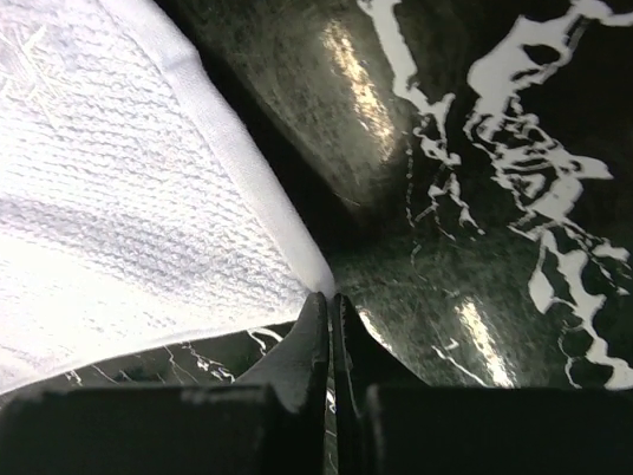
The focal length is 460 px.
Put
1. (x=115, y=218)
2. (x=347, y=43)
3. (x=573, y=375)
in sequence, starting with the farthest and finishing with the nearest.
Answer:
(x=115, y=218) → (x=573, y=375) → (x=347, y=43)

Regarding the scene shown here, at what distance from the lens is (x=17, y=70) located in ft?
0.491

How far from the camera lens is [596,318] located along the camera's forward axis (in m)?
0.133

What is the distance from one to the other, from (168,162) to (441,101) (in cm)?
8.8

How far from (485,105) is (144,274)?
0.462 ft

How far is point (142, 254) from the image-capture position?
18.0 cm

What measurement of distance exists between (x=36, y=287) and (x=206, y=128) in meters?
0.134

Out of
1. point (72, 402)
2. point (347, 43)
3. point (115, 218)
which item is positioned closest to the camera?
point (72, 402)

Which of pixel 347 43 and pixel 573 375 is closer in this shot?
pixel 347 43

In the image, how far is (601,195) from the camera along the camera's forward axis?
4.38 inches

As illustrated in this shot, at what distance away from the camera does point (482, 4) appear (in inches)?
3.84

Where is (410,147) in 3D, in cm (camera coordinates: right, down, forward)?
(2.5, -2.4, 12.4)

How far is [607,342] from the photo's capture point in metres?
0.136

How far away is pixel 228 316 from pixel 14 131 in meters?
0.100

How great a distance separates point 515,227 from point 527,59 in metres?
0.045

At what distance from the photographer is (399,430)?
0.032 metres

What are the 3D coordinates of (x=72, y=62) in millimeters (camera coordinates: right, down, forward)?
(-73, -53, 142)

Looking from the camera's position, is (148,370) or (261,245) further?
(148,370)

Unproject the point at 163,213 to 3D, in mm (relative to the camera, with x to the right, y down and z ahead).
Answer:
(-54, -8, 165)

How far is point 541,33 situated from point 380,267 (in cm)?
8.3

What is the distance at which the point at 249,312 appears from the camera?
0.581 ft

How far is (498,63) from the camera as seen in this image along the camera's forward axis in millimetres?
103

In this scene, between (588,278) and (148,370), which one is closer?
(588,278)
